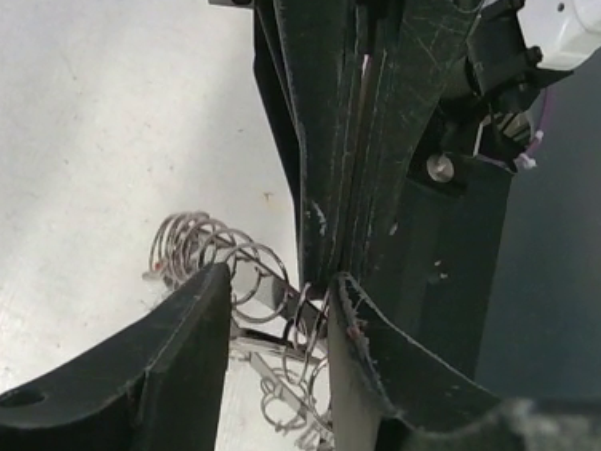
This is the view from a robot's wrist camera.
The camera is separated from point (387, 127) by 137 mm.
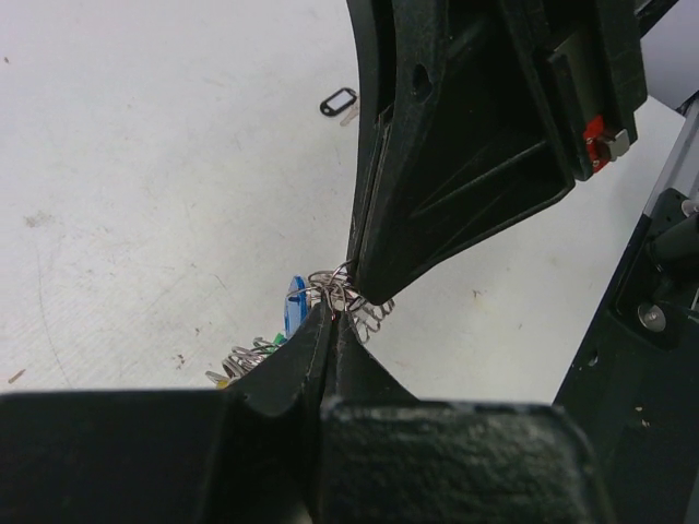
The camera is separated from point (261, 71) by 466 mm.
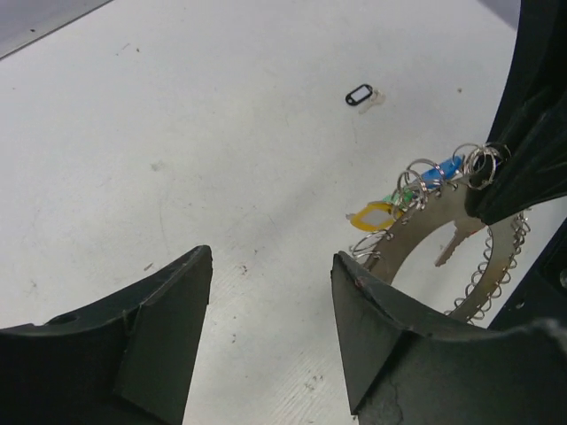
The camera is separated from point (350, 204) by 465 mm.
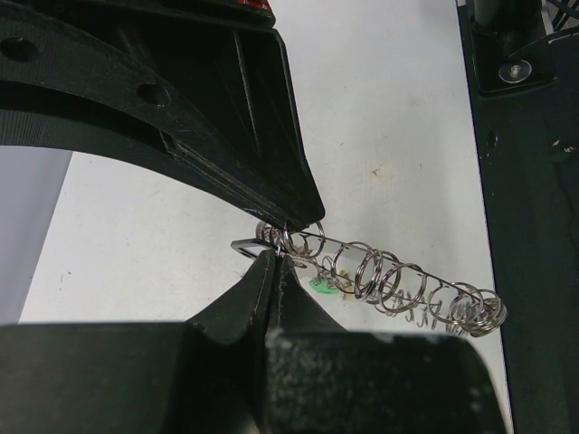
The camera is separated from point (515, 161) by 353 mm.
